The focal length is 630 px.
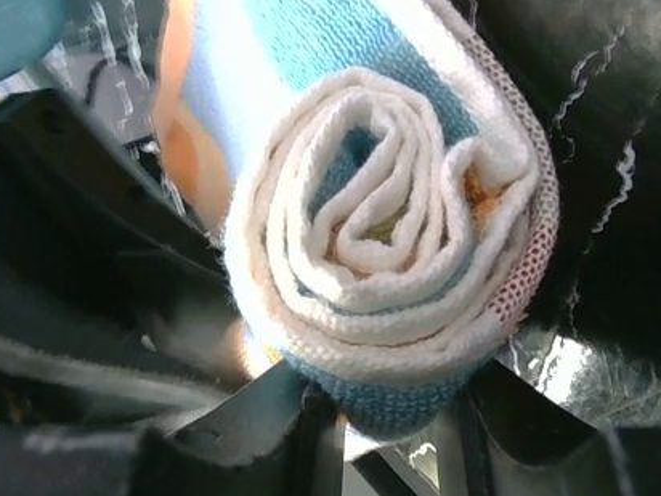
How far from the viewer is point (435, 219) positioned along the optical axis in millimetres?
94

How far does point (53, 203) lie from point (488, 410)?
0.494ft

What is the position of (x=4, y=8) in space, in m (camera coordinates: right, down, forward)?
(-0.143, -0.106, 0.290)

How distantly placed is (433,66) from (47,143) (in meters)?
0.130

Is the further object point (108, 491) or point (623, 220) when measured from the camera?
point (623, 220)

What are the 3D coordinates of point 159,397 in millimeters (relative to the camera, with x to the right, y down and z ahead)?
(-45, 40, 175)

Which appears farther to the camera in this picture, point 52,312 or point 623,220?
point 52,312

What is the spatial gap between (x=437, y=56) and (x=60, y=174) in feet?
0.418

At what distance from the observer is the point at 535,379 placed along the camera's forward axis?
0.460 ft

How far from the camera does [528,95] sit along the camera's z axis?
4.23 inches

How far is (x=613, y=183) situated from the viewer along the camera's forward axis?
0.100 m

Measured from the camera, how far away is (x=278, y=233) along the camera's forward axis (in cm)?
9.6

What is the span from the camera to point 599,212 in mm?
105

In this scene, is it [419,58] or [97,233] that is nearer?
[419,58]

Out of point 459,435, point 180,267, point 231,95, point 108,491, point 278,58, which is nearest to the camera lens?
point 108,491

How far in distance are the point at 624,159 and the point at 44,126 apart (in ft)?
0.529

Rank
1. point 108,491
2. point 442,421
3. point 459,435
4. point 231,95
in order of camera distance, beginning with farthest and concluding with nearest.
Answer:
point 231,95 → point 442,421 → point 459,435 → point 108,491

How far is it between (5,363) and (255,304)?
103 mm

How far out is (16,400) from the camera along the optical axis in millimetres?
179

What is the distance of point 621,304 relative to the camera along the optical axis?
110 millimetres

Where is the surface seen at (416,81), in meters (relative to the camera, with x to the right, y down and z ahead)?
(0.014, -0.028, 0.103)

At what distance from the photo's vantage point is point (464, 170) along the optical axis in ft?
0.313

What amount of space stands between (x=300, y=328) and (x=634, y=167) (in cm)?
5.8
